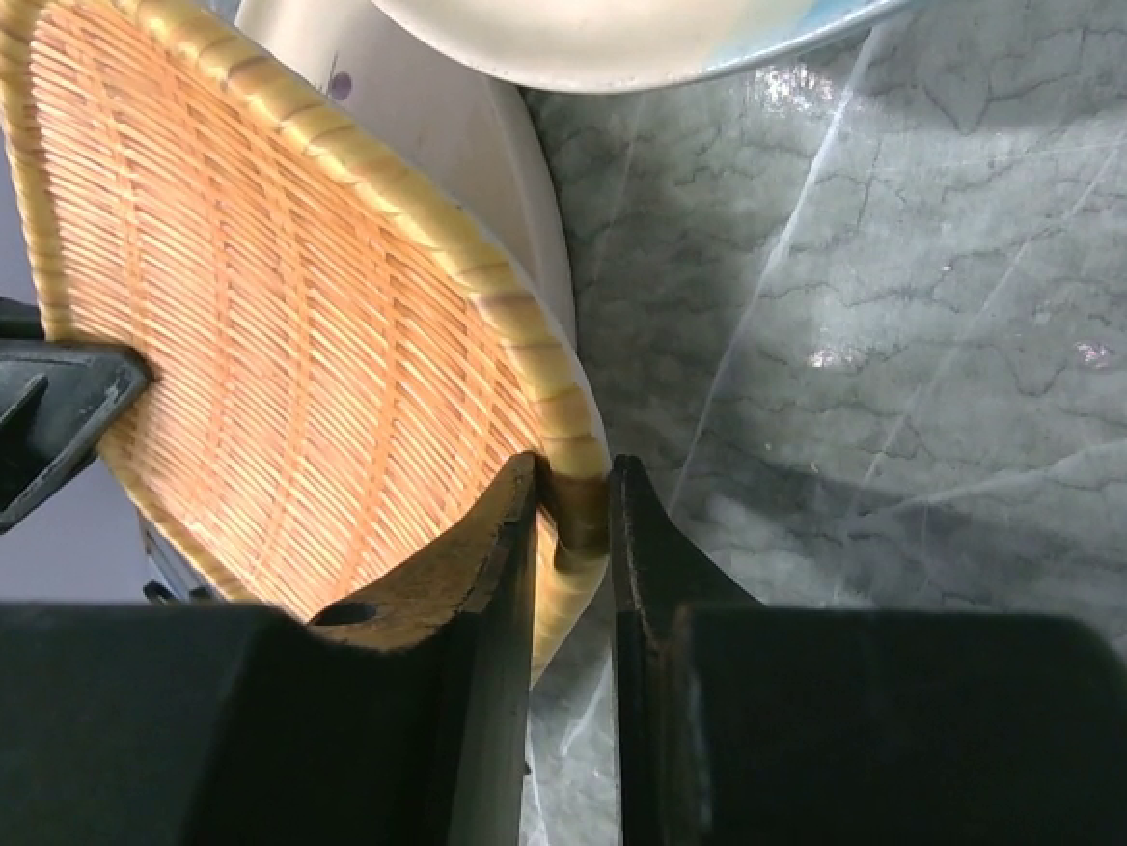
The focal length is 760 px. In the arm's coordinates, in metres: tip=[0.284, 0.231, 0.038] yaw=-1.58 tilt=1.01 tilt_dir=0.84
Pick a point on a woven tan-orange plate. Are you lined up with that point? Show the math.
Woven tan-orange plate: at (352, 354)
Going straight down, the gripper lands at: (662, 444)
Gap right in the image ≈ -0.072 m
Gap up in the image ≈ 0.012 m
Image right, in the arm's axes = (cos(yaw), sin(yaw)) = (cos(-1.58), sin(-1.58)) = (-0.009, -1.000)
Image up, in the arm's axes = (-sin(yaw), cos(yaw)) = (1.000, -0.009)
Move = gap right × image right + gap up × image up = -0.072 × (-0.009, -1.000) + 0.012 × (1.000, -0.009) = (0.013, 0.072) m
New position = tip + move = (0.284, 0.231) + (0.013, 0.072) = (0.297, 0.303) m
Distance to move = √(0.013² + 0.072²) = 0.073 m
Lined up (within 0.02 m)? 0.073 ≥ 0.02, so no
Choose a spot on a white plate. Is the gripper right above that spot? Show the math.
White plate: at (460, 122)
Going straight down, the gripper lands at: (662, 444)
Gap right in the image ≈ -0.063 m
Gap up in the image ≈ 0.067 m
Image right, in the arm's axes = (cos(yaw), sin(yaw)) = (cos(-1.58), sin(-1.58)) = (-0.009, -1.000)
Image up, in the arm's axes = (-sin(yaw), cos(yaw)) = (1.000, -0.009)
Move = gap right × image right + gap up × image up = -0.063 × (-0.009, -1.000) + 0.067 × (1.000, -0.009) = (0.068, 0.062) m
New position = tip + move = (0.284, 0.231) + (0.068, 0.062) = (0.352, 0.293) m
Distance to move = √(0.068² + 0.062²) = 0.092 m
Lined up (within 0.02 m)? 0.092 ≥ 0.02, so no
